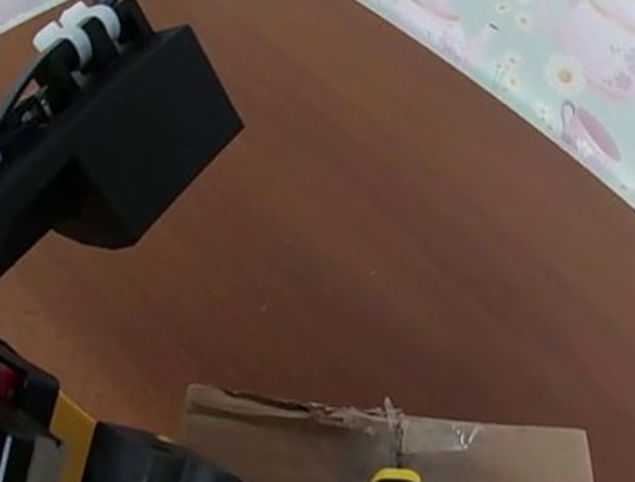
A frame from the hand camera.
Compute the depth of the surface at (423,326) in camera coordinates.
The scene depth at the surface at (423,326) is 41.0 cm.
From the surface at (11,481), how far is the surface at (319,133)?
The distance separating the surface at (11,481) and the surface at (319,133) is roughly 42.0 cm.
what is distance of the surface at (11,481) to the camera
The surface at (11,481) is at a depth of 9.2 cm.
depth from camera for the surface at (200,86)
The photo places the surface at (200,86) at a depth of 14.7 cm.
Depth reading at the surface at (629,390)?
The z-distance from the camera to the surface at (629,390) is 40.2 cm.
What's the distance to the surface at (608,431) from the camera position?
The camera is separated from the surface at (608,431) by 38.2 cm.
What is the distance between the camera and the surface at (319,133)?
The range from the camera to the surface at (319,133) is 49.4 cm.
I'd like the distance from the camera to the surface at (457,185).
The range from the camera to the surface at (457,185) is 48.4 cm.
